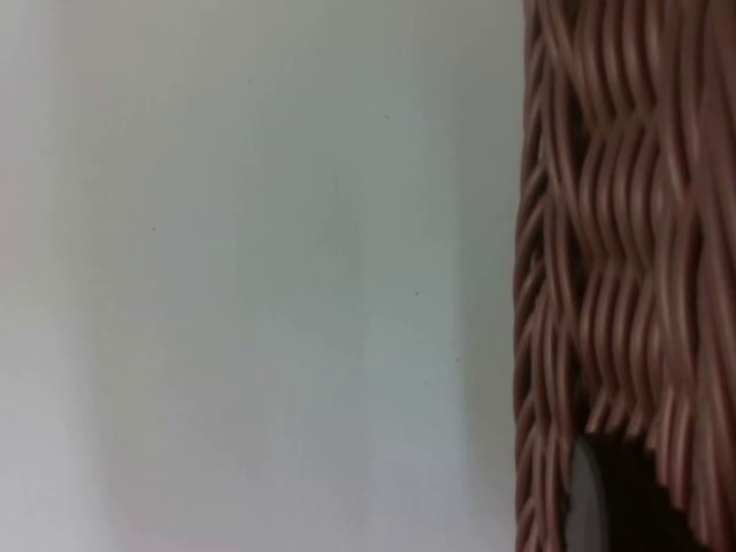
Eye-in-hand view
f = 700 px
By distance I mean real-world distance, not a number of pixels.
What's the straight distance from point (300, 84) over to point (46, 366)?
12.2 centimetres.
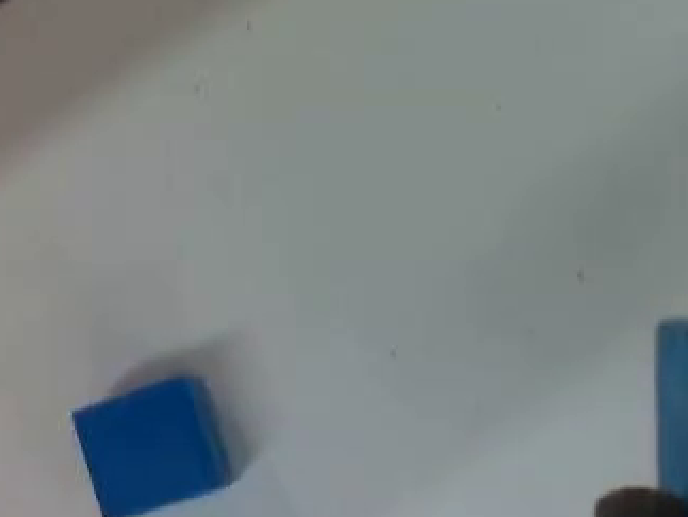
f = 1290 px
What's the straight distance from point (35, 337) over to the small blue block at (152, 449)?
5.3 centimetres.
